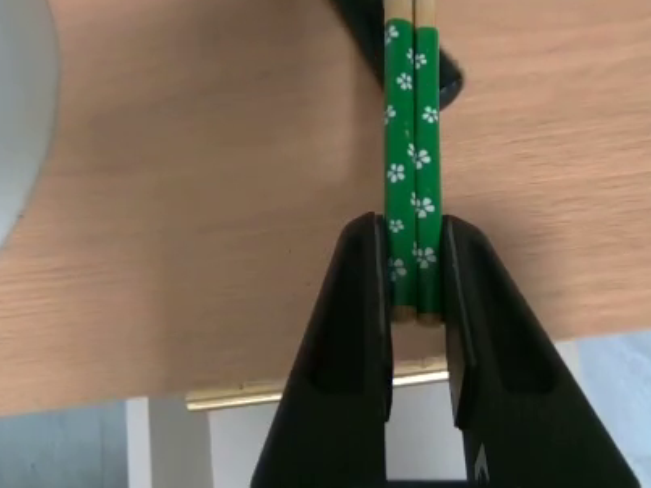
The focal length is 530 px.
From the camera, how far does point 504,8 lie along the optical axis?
179 millimetres

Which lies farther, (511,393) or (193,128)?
(193,128)

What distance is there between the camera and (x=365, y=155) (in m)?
0.172

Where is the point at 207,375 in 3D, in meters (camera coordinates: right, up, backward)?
(-0.036, -0.041, -0.166)

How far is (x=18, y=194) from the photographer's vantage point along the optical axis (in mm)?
174

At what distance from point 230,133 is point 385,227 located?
0.080 metres

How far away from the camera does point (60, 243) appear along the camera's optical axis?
17.7 centimetres

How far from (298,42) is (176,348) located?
10.9cm

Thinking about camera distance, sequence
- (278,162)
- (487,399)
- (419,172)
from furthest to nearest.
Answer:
(278,162) > (419,172) > (487,399)

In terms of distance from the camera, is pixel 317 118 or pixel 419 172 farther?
pixel 317 118

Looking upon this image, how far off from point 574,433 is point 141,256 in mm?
140

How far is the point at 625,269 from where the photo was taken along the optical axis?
154 millimetres

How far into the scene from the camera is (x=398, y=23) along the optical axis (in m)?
0.135

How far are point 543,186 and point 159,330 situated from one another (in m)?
0.128

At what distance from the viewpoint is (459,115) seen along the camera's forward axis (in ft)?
0.561

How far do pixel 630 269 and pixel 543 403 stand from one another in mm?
100

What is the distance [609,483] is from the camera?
0.064m

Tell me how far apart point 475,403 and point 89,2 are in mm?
194

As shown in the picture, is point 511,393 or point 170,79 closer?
point 511,393

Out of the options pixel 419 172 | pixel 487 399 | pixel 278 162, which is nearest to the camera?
pixel 487 399

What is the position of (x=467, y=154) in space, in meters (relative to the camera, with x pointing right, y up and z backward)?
(0.046, 0.029, -0.168)

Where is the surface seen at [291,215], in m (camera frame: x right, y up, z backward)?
(-0.011, 0.009, -0.170)

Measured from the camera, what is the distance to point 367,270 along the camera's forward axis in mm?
107
